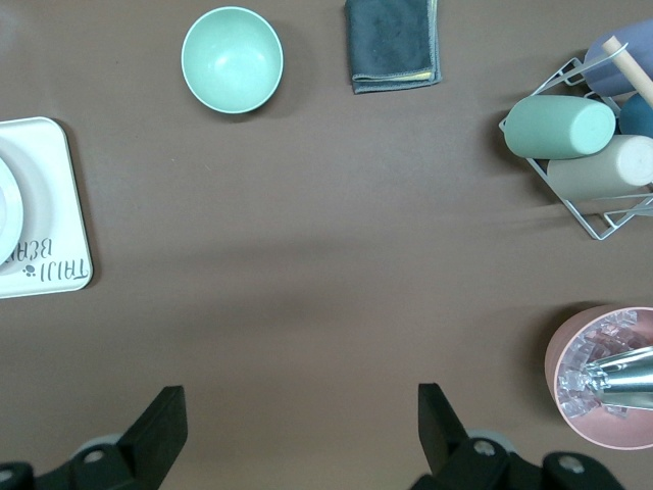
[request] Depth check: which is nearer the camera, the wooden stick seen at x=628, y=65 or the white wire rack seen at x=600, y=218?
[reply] the wooden stick
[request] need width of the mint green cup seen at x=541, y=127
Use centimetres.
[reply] 7.1 centimetres
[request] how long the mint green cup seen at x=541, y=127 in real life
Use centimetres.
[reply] 12.2 centimetres
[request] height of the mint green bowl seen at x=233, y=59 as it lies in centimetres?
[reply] 5.2 centimetres
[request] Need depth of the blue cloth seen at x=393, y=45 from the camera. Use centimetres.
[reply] 54.4 centimetres
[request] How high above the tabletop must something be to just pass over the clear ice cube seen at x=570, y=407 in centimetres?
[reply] 6.3 centimetres
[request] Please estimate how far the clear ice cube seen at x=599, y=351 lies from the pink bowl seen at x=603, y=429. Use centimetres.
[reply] 10.9 centimetres
